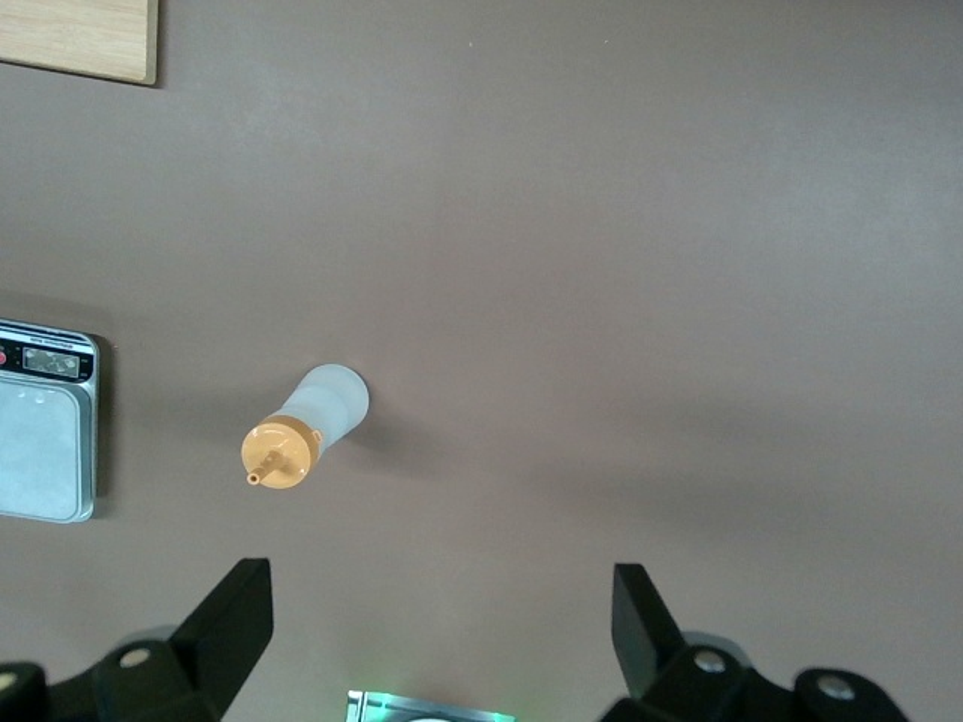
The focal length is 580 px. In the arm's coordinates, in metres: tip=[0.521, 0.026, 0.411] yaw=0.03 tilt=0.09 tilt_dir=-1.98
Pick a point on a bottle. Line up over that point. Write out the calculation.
Bottle: pixel (325, 406)
Spot straight below the gripper: (486, 340)
Gap right in the image ≈ -0.134 m
Gap up in the image ≈ -0.043 m
Image right, in the arm's axes = (cos(yaw), sin(yaw)) = (cos(0.03), sin(0.03)) = (1.000, 0.030)
Image up, in the arm's axes = (-sin(yaw), cos(yaw)) = (-0.030, 1.000)
Move = gap right × image right + gap up × image up = -0.134 × (1.000, 0.030) + (-0.043) × (-0.030, 1.000) = (-0.133, -0.047) m
New position = tip + move = (0.521, 0.026) + (-0.133, -0.047) = (0.388, -0.021) m
Length of the move = √((-0.133)² + (-0.047)²) = 0.141 m
Lined up already (within 0.02 m)? 0.141 ≥ 0.02, so no
